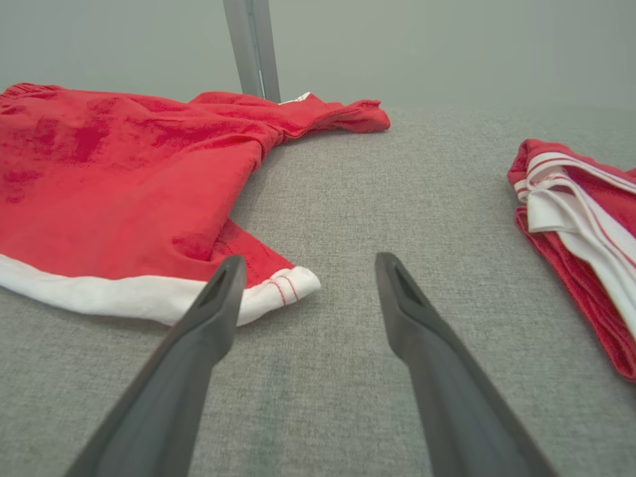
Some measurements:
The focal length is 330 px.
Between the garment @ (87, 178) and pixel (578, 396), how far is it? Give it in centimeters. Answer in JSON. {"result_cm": 31.1}
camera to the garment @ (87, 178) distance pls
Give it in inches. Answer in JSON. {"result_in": 9.2}
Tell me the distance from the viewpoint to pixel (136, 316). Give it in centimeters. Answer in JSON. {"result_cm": 13.6}
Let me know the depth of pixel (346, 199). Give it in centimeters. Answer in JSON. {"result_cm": 21.3}
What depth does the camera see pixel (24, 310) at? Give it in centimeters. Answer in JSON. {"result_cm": 16.1}
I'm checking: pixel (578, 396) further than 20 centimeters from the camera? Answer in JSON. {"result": false}
